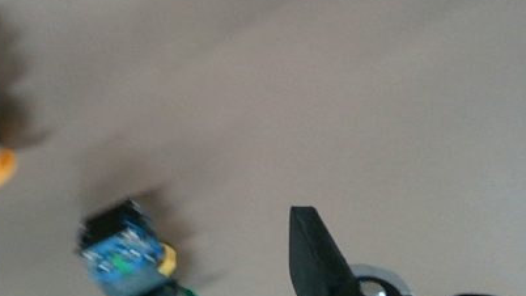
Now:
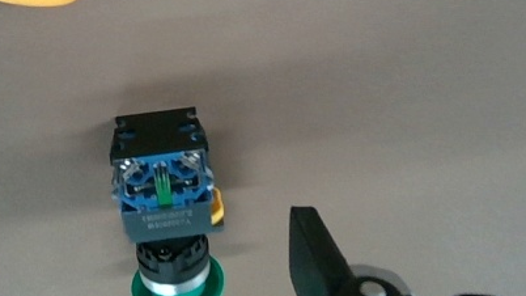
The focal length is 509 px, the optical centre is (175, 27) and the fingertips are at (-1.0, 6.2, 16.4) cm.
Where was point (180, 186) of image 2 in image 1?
[128, 258]
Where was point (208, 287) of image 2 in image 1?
out of view
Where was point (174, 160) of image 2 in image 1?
[114, 242]
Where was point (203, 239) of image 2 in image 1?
[169, 284]
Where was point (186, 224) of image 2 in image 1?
[146, 281]
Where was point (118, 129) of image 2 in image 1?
[83, 230]
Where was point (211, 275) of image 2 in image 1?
out of view
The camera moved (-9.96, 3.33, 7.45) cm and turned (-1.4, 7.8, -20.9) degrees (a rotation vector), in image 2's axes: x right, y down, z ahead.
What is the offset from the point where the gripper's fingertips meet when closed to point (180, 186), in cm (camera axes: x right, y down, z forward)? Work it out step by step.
Match in image 1: (128, 258)
Lens distortion: small
Corrected for the turn = (128, 258) rotated by (1.4, -7.8, 20.9) degrees = (-21, 206)
Disparity in x = -21 - 180 = -201 px
Pixels from centre = -21 - 175 = -196 px
Depth = (focal length · move right - pixels from centre · move ahead) / disparity = (509 · (-9.96) - (-196) · 7.45) / (-201) = (-5069.64 - (-1460.2)) / (-201) = -3609.44 / (-201) = 18.0 cm
Right of the camera = (x - centre x) · depth / focal length = (180 - 175) · 18.0 / 509 = 0.2 cm
Down from the camera = (y - centre y) · depth / focal length = (186 - 27) · 18.0 / 509 = 5.6 cm
Offset = (right, down, depth) - fingertips = (0.2, 5.6, 18.0) - (-1.0, 6.2, 16.4) = (1.2, -0.6, 1.6) cm
Between the fingers? no
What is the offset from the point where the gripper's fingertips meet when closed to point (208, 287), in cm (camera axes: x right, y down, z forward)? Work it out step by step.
Match in image 1: out of view, so can't triangulate
Depth by eye ≈ 20.6 cm
Right of the camera = (x - centre x) · depth / focal length = (208 - 175) · 20.6 / 509 = 1.3 cm
Down from the camera = (y - centre y) · depth / focal length = (287 - 27) · 20.6 / 509 = 10.5 cm
Offset = (right, down, depth) - fingertips = (1.3, 10.5, 20.6) - (-1.0, 6.2, 16.4) = (2.3, 4.3, 4.2) cm
Between the fingers? no
